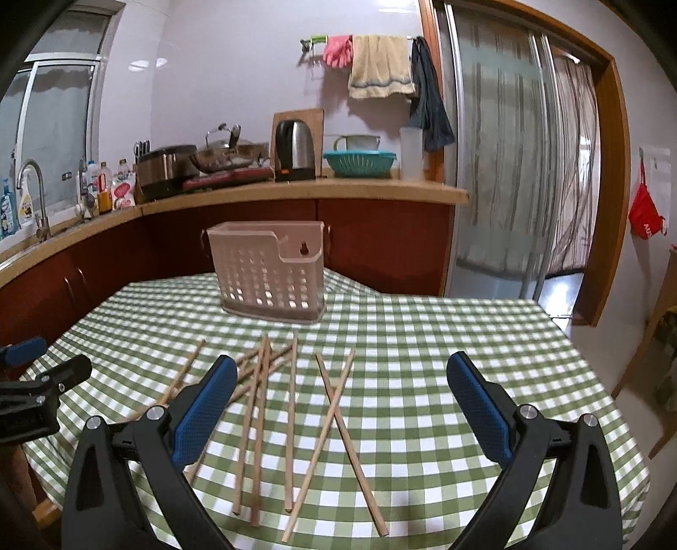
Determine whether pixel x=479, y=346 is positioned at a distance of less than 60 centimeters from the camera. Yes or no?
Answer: yes
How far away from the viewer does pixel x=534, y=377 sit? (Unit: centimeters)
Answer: 26 centimeters
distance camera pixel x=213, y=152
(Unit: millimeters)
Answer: 812 millimeters
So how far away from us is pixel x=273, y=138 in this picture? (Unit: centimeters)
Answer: 109 centimeters
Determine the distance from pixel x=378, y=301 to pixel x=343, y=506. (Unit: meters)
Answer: 0.35 meters
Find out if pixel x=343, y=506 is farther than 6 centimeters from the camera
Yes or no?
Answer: yes
